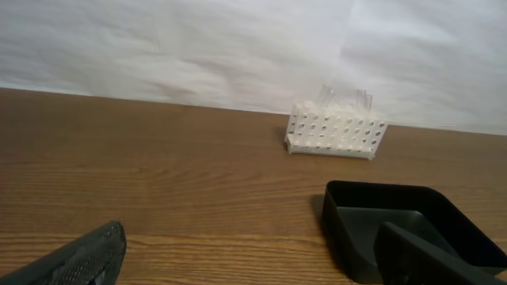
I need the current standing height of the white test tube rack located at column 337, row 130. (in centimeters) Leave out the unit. 9.6
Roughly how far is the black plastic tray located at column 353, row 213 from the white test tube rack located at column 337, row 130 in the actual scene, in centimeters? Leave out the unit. 16.8
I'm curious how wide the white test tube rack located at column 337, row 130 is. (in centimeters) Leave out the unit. 10.0
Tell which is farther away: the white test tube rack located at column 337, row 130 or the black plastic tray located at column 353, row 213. white test tube rack
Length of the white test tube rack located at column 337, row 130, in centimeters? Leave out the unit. 18.5
